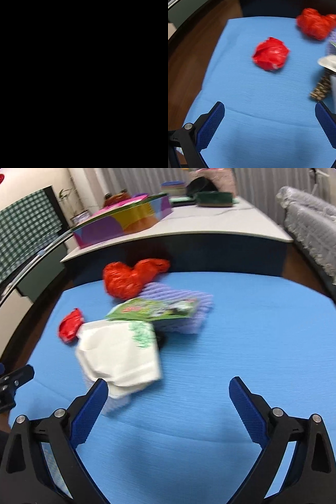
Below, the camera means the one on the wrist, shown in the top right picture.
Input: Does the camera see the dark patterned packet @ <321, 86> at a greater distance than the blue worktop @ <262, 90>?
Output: No
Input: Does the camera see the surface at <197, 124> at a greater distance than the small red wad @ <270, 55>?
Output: No
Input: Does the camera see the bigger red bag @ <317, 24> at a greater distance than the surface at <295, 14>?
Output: No
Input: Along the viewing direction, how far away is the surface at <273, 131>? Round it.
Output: Close to 19 cm.
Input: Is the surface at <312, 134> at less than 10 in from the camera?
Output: Yes
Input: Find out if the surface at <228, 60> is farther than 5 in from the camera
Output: Yes
